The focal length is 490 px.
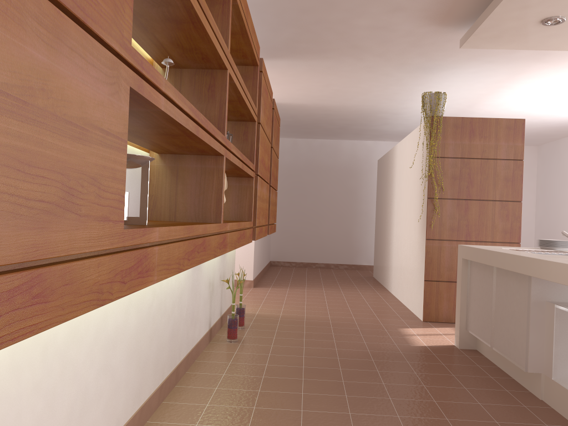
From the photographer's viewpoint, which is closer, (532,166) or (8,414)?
(8,414)

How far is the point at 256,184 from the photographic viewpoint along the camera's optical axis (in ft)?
10.6

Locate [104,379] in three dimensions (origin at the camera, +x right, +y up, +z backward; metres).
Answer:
(-0.65, -0.60, -1.76)

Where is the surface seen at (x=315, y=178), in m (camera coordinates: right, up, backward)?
(0.62, 0.66, -9.54)

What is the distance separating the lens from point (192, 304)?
3.11m

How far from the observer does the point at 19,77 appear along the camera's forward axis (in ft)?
1.86

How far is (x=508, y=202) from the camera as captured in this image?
4738 mm

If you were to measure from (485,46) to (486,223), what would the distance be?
5.58ft

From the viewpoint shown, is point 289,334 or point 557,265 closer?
point 557,265

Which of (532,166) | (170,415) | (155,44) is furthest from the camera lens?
(532,166)

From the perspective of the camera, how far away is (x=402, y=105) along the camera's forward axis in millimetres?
6513

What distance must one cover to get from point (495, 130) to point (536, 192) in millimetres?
5352

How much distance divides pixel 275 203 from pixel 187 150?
326cm

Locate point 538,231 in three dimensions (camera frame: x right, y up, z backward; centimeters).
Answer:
(475, -35, -918)

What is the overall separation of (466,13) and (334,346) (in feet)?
8.67

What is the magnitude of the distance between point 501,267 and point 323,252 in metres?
6.54

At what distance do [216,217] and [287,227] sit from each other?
301 inches

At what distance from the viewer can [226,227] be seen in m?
2.03

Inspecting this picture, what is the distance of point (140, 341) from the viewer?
2.14m

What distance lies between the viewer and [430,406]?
8.44ft

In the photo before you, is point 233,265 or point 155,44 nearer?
point 155,44

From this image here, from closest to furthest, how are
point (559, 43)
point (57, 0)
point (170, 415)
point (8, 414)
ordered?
point (57, 0) → point (8, 414) → point (170, 415) → point (559, 43)

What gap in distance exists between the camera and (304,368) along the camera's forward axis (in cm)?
314
